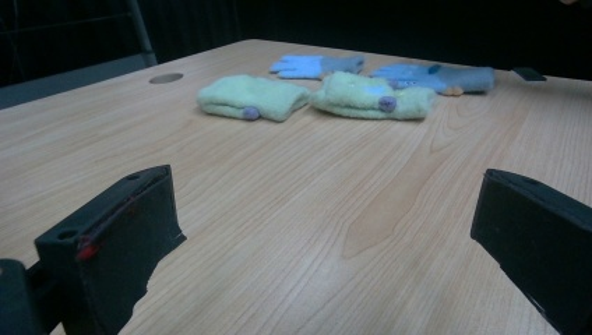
Depth of point 309,38 from the viewer, in cm? Digits only.
66.0
How much distance separates the camera from point 454,23, in cm? Digits only.
44.7
Which one is more in the foreground, point 436,299 or point 556,162?
point 436,299
Where along the depth axis is point 24,127, counting from the camera, in cm? Digits only.
33.5
How far is point 346,270 from where the picture was taken, in cm? Digits only.
15.5
Say the depth of point 489,52. Answer in cm. Digits only.
42.7
Let me check the distance from point 489,52 to point 309,38. Answer in cm. Digits only.
35.9
